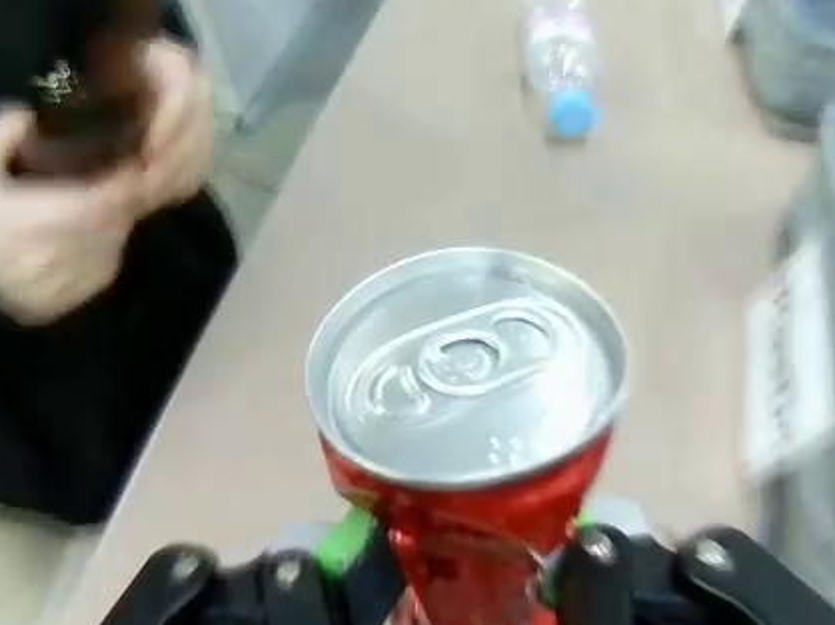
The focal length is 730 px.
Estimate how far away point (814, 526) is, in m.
0.234
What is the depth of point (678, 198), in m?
0.432
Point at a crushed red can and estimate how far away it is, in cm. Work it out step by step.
Pixel: (468, 372)
Opposite edges: (323, 439), (580, 505)
Apparent span = sqrt((580 - 323)^2 + (505 - 439)^2) = 265 px
Actual span: about 4.5 cm
Distance = focal length * actual span / apparent span = 730 * 4.5 / 265 = 12.4 cm
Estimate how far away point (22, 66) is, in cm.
38.6
